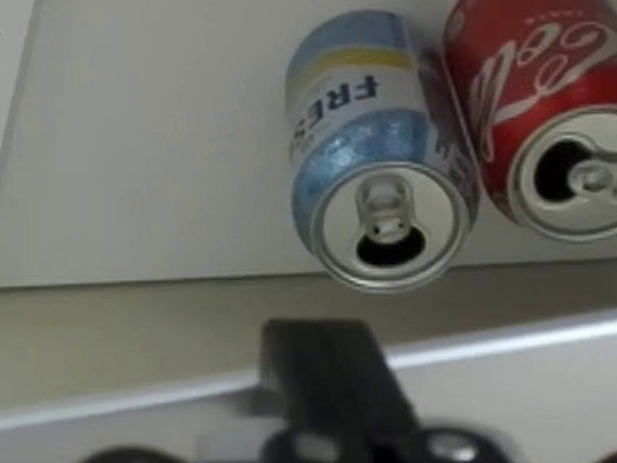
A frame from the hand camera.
Depth-wise, which is further back, the point at 510,258 or the point at 302,455?
(1) the point at 302,455
(2) the point at 510,258

2

Tell me the distance from the viewpoint to the point at 609,255.
(1) 1039 millimetres
(2) 589 millimetres

2

Report the depth value at the point at 308,152.
(1) 3854 millimetres
(2) 901 millimetres
(3) 436 millimetres
(4) 1864 millimetres

3

I want to know how far the point at 42,53 is from the camera.
(1) 317 millimetres
(2) 514 millimetres
(3) 196 millimetres

2

From the viewpoint of this shot, is the point at 286,72 under 300 millimetres away?
(1) Yes
(2) No

2

Depth reading at the point at 612,58?
(1) 276 millimetres
(2) 117 millimetres
(3) 424 millimetres
(4) 180 millimetres

3

